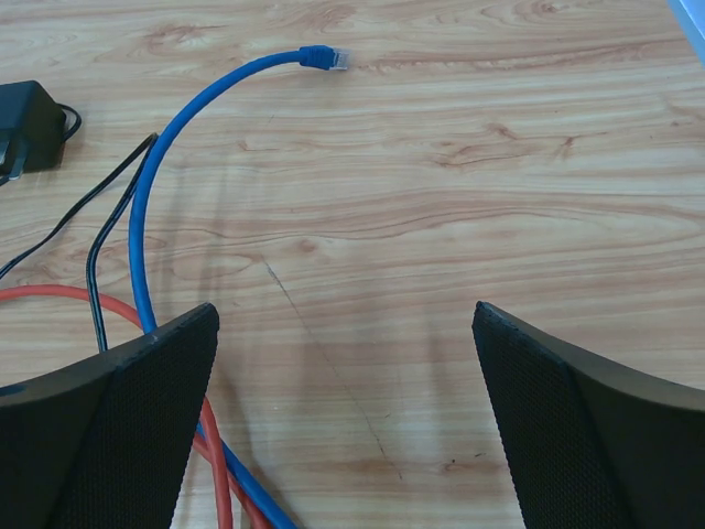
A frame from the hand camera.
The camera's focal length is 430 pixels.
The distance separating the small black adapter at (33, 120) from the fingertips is 230 mm.
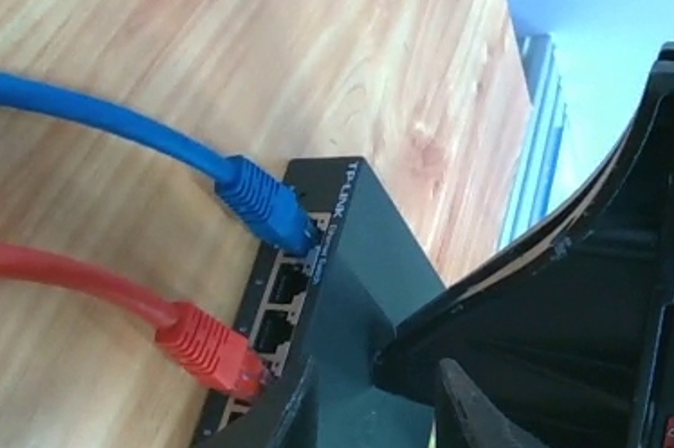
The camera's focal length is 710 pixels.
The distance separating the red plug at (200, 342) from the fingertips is 41 mm.
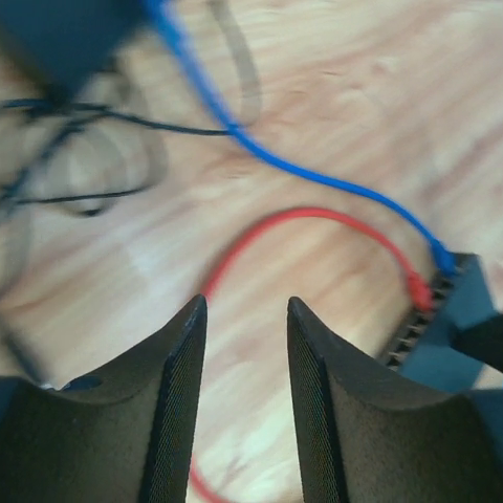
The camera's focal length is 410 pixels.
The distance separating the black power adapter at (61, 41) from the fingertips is 120 mm.
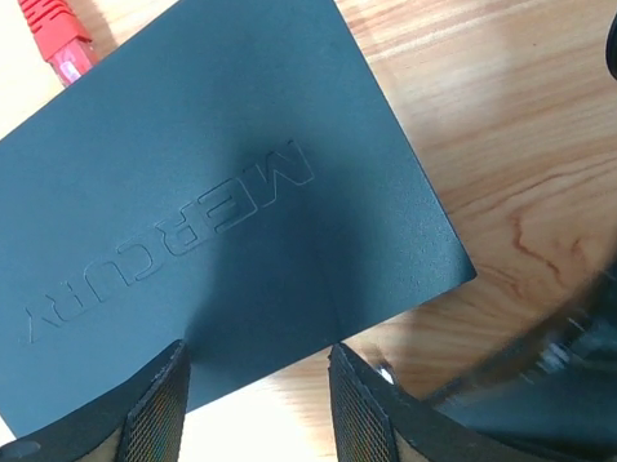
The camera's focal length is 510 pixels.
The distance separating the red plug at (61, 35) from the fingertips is 108 mm.
